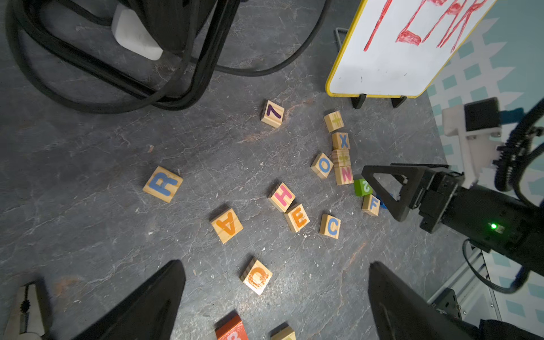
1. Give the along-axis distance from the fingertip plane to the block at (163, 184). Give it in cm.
12 centimetres
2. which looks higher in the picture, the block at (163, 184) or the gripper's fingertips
the block at (163, 184)
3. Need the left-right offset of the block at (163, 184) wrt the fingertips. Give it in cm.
left 12 centimetres
